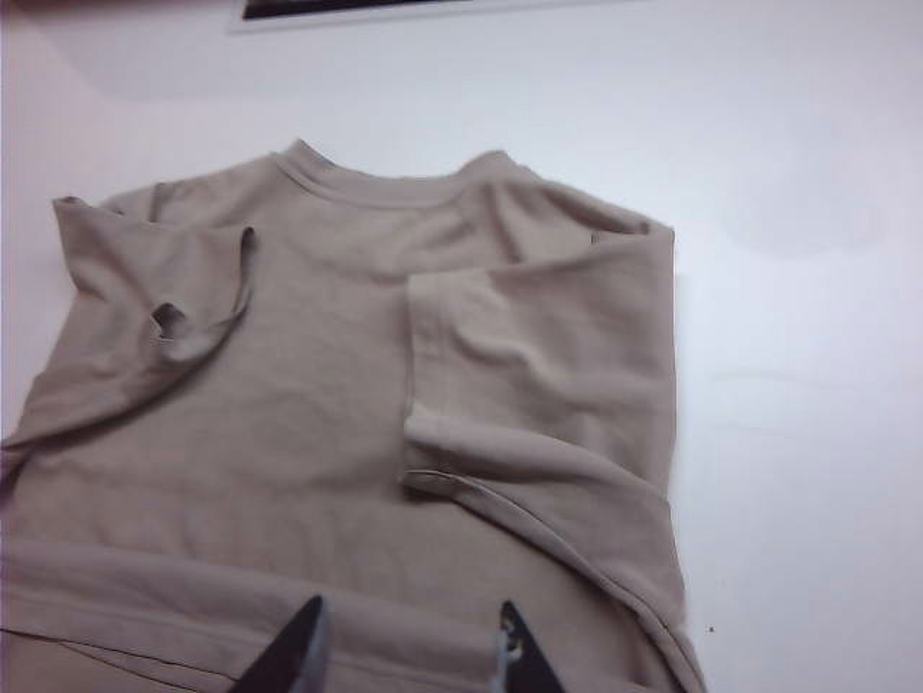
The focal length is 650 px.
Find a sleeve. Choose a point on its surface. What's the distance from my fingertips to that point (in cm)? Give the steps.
Where the fingertips would meet: at (408, 600), depth ~ 9.6 cm
Sleeve: at (540, 425), depth ~ 38.7 cm
Ahead = object depth - fingertip depth = 38.7 - 9.6 = 29.1 cm
Right of the fingertips ~ 5.0 cm
Down from the fingertips ~ 1.0 cm
Total distance = sqrt(ahead**2 + right**2 + down**2) = sqrt(29.1**2 + 5.0**2 + 1.0**2) = 29.5 cm
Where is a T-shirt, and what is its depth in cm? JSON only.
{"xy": [382, 396], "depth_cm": 42.3}
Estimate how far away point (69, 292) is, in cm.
53.0
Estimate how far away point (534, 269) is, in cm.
40.5
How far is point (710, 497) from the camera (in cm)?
35.0
